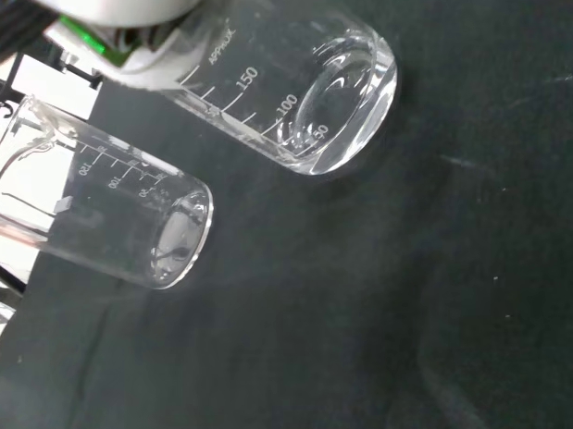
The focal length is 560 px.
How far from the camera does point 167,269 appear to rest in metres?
0.29

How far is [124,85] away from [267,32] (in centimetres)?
39.3

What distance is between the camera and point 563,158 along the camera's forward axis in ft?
0.49

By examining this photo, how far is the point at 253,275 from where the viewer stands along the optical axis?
9.42 inches

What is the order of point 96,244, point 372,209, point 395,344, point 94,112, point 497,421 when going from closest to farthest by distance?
point 497,421 < point 395,344 < point 372,209 < point 96,244 < point 94,112

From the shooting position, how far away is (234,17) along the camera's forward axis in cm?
17.8

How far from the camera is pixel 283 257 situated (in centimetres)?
22.7

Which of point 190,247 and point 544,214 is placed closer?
point 544,214

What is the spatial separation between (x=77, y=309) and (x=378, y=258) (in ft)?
0.90

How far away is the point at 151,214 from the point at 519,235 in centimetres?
18.0

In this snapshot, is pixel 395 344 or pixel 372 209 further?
pixel 372 209

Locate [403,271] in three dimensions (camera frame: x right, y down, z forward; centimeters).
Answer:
(3.6, 1.8, 17.5)

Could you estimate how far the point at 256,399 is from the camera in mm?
204

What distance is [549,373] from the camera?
12.9 centimetres

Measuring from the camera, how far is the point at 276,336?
0.21 m

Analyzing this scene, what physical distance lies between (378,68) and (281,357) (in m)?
0.11

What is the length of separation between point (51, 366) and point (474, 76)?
0.33 meters

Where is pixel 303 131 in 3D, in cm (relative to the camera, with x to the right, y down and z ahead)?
(0.6, -3.0, 20.6)

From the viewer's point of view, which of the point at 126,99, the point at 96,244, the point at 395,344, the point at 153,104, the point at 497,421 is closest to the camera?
the point at 497,421

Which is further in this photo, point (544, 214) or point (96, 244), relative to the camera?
point (96, 244)

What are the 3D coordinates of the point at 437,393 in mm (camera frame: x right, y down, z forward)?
(39, 47, 149)

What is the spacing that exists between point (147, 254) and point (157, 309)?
0.03m

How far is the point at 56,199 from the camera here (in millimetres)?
248
